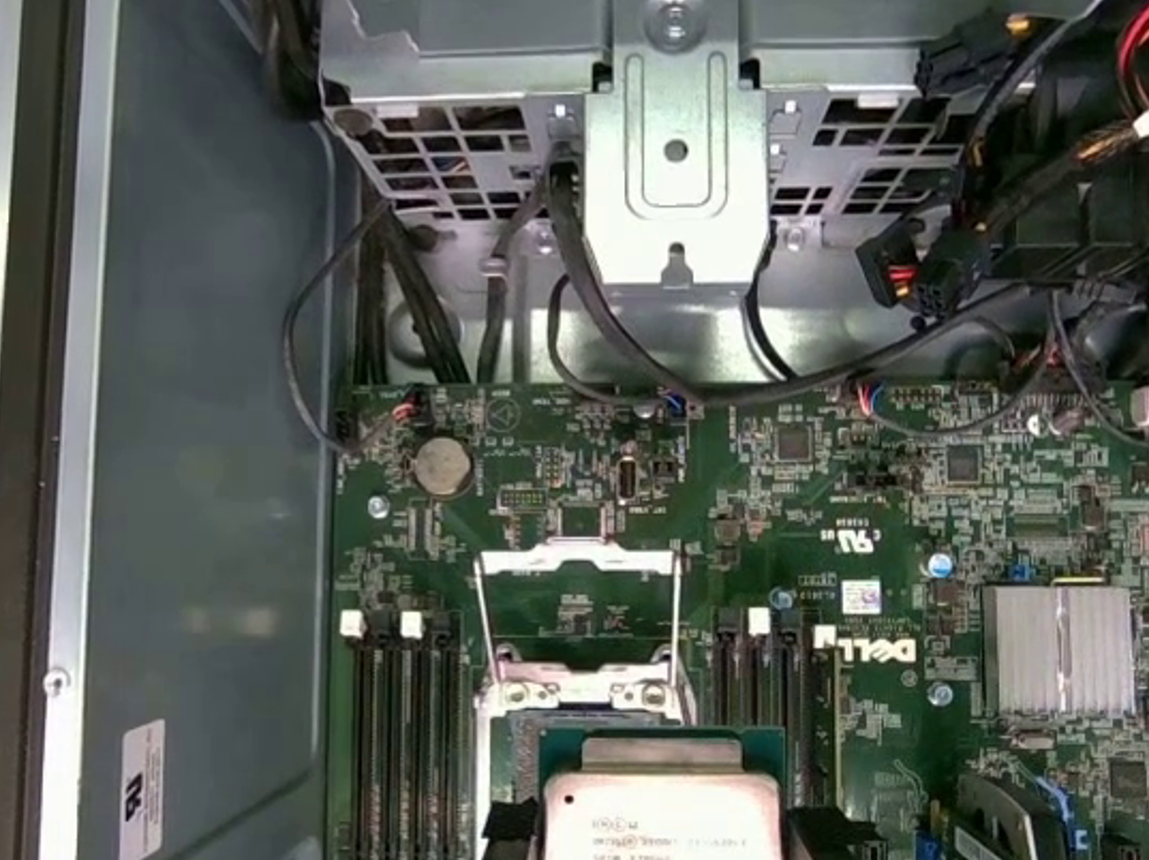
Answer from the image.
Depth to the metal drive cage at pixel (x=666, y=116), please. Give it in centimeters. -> 22.2 cm
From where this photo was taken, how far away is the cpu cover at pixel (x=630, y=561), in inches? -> 11.6 in
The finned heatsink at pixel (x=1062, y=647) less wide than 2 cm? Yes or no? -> No
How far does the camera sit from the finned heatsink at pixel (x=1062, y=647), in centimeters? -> 27.6 cm
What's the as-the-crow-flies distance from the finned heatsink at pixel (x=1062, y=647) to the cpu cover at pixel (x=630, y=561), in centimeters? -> 14.5 cm
